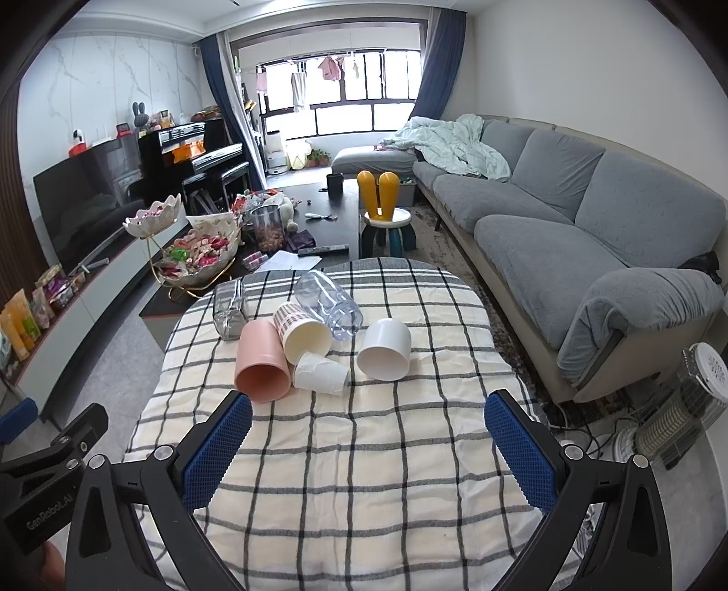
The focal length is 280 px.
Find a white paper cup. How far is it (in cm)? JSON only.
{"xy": [382, 358], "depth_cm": 34.1}
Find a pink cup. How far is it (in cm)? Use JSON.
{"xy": [266, 360], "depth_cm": 31.2}
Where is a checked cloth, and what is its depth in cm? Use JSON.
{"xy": [385, 485], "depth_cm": 25.7}
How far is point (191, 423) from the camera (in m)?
0.310
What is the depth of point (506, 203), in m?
1.149
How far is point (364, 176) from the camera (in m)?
1.241
